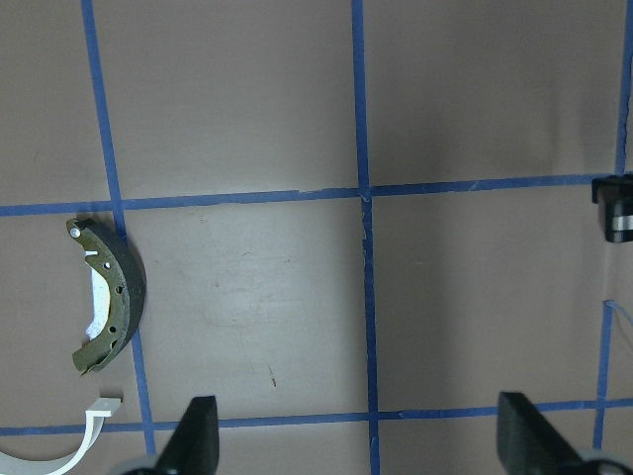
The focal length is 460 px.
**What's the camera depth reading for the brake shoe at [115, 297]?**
44.3 cm

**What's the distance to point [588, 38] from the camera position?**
41.2 cm

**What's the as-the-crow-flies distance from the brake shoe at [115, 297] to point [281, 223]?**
17.6 cm

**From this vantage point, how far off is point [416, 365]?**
47.7 cm

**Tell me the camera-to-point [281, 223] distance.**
44.7 cm

